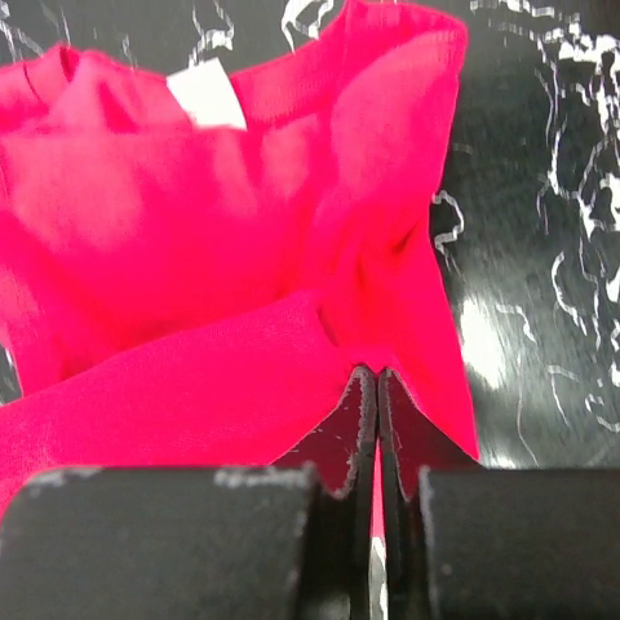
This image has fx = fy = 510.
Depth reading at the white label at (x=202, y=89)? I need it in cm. 23.6cm
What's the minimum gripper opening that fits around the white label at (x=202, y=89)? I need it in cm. 2.4cm
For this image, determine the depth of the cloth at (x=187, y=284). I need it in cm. 24.3cm
